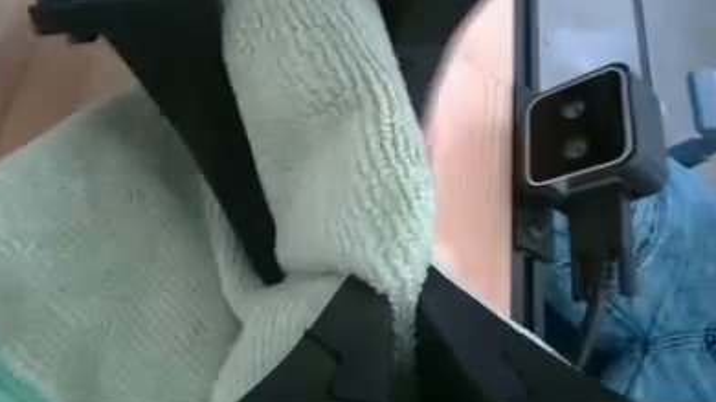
Input: find the forward offset of the towel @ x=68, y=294 from the fingertips along the tool axis
Output: 1.7 cm.
Input: Operator question: how far should I jog the arm left/right and up/down to center on the towel?
Options: right: 7.0 cm; down: 1.1 cm | left: 7.0 cm; down: 1.1 cm
Output: left: 7.0 cm; down: 1.1 cm
